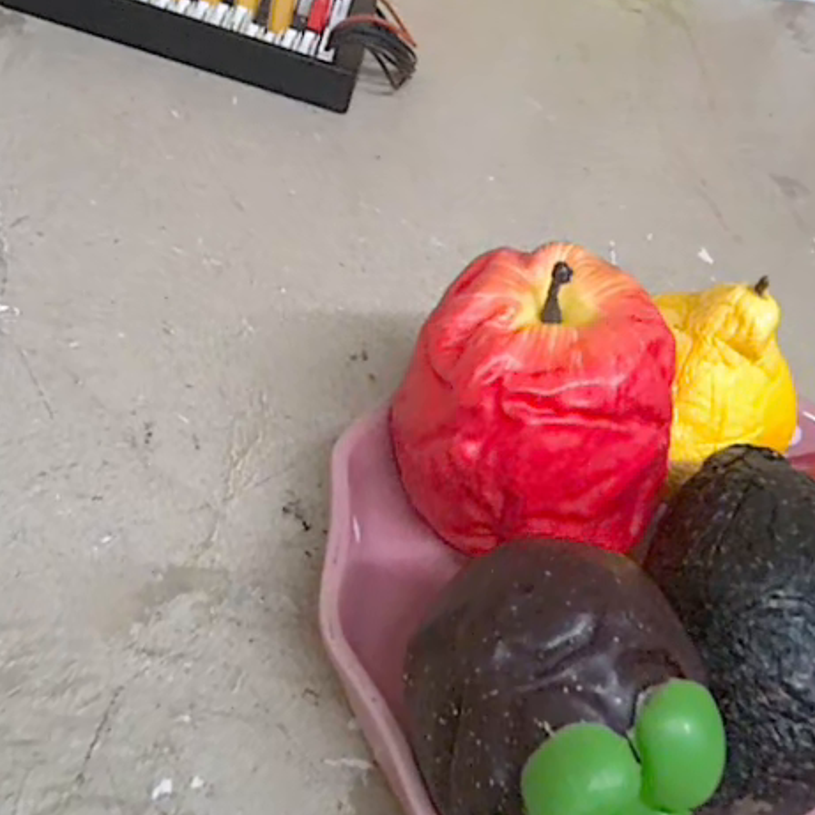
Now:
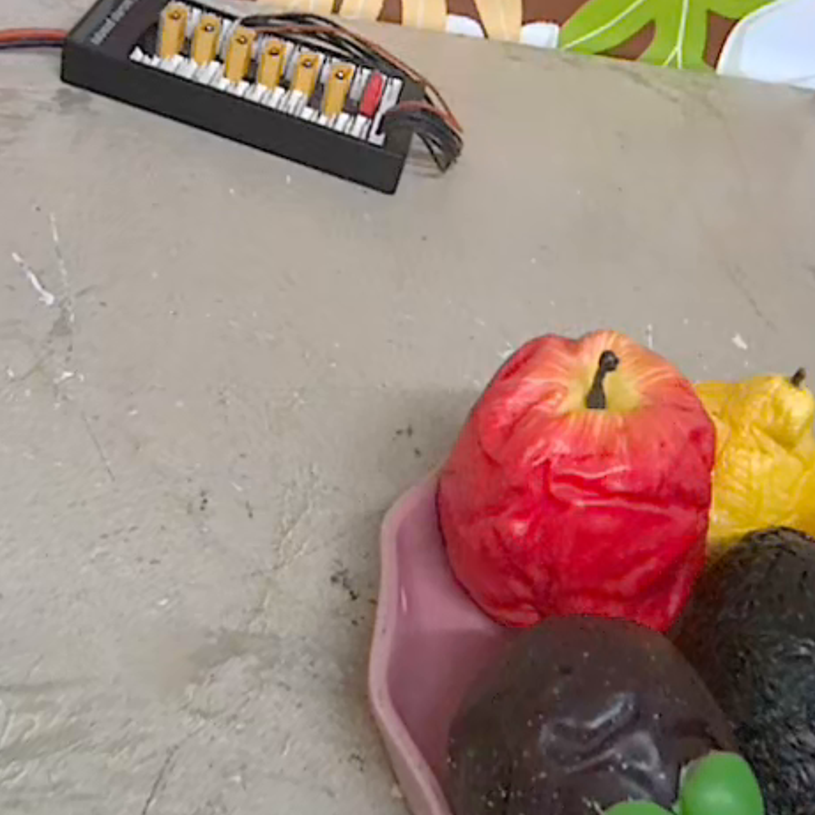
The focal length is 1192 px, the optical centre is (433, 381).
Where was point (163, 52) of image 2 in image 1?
out of view
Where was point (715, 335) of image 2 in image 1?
[680, 249]
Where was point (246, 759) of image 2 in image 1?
[195, 697]
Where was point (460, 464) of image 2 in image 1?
[412, 385]
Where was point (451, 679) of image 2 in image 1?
[405, 607]
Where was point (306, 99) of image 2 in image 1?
[251, 16]
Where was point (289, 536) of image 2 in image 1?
[238, 467]
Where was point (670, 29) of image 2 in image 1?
out of view
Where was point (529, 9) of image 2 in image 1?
out of view
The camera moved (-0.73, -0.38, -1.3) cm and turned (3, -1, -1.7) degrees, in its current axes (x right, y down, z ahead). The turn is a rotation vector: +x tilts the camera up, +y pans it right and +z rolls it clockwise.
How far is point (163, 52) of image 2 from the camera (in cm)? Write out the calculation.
Match in image 1: out of view, so can't triangulate
Depth by eye: about 47.5 cm
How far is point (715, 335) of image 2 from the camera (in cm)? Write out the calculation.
Match in image 1: (680, 249)
Lens distortion: small, but non-square pixels can throw off triangulation
Depth by eye: about 47.3 cm
